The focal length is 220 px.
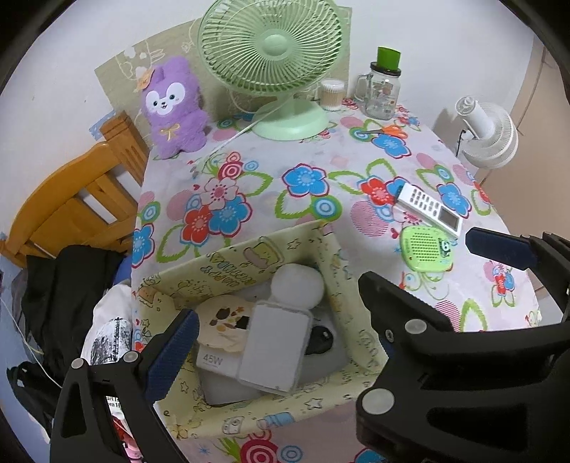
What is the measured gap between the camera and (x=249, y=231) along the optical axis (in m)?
0.312

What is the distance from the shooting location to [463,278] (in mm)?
252

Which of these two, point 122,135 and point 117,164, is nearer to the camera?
point 122,135

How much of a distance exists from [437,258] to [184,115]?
0.516 m

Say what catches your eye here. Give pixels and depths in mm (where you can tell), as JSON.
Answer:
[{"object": "green desk fan", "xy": [273, 64], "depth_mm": 227}, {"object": "purple plush", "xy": [175, 107], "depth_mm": 324}, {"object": "green speaker-like gadget", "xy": [426, 249], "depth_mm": 271}, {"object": "white remote", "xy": [429, 208], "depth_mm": 288}, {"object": "clear flat case", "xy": [276, 347]}, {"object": "glass mug jar", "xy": [383, 91]}]

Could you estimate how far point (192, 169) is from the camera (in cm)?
36.2

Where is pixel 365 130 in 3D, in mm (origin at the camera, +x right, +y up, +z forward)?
(174, 262, 412)

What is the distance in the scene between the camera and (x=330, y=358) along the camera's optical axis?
221 mm

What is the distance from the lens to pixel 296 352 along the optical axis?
0.588 ft

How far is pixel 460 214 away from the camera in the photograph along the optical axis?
301 millimetres

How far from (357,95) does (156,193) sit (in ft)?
1.680

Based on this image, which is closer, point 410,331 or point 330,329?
point 410,331

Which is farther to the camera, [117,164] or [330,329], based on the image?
[117,164]

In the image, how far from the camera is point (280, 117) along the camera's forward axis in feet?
1.338

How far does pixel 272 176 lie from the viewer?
36.0cm

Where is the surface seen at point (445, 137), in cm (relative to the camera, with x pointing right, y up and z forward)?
(71.7, 50.5, 70.5)

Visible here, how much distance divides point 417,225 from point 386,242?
70mm

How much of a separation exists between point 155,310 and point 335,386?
0.598 feet
